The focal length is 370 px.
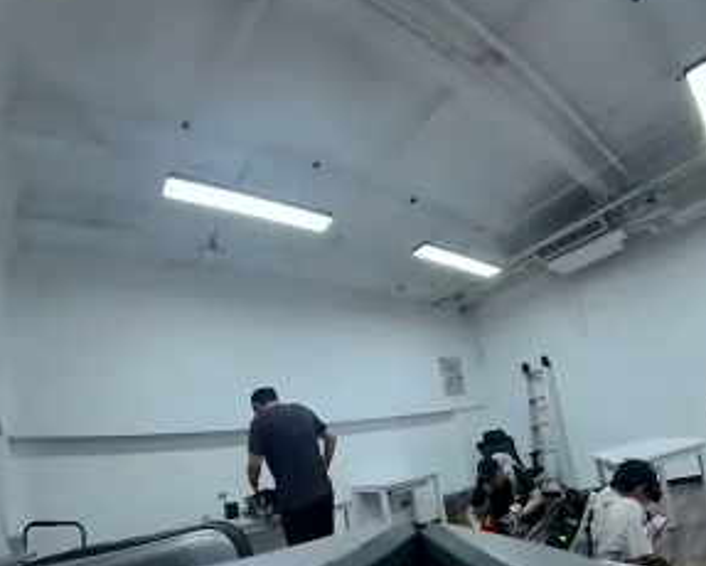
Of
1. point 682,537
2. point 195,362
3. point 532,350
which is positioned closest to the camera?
point 682,537

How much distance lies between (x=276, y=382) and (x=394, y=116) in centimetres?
244.9

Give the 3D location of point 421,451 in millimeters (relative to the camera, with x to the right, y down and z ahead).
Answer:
(735, 1886, 3823)

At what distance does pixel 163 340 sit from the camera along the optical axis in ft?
10.004

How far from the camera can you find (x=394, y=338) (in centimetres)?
425.0

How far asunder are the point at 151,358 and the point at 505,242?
12.484 ft

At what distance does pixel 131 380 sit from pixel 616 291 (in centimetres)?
469.3

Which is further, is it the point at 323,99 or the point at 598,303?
the point at 598,303

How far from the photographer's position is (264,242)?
3579 millimetres

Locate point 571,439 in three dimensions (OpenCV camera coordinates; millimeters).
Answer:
(2433, 1722, 3439)

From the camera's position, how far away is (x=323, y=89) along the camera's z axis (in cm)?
237.7

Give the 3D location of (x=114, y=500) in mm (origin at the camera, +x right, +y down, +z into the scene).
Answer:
(-1885, 1546, 2360)

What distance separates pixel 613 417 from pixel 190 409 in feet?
13.489

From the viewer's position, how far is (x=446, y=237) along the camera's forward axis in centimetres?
394.0

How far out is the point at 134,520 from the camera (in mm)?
2360

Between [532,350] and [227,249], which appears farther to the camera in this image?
[532,350]

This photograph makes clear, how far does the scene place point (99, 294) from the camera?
2936 millimetres

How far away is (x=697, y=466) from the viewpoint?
2.309 metres

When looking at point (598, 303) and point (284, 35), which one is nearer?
point (284, 35)

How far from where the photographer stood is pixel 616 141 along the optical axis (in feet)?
9.403

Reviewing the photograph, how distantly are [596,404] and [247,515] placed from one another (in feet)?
11.734

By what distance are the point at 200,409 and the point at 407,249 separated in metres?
2.576

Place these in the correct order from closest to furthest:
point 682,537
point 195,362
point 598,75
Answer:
1. point 682,537
2. point 598,75
3. point 195,362
